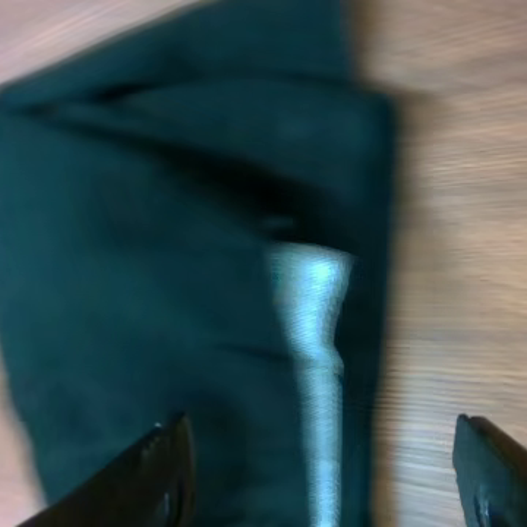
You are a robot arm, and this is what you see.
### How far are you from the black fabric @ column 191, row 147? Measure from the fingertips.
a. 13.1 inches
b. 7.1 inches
b. 7.1 inches

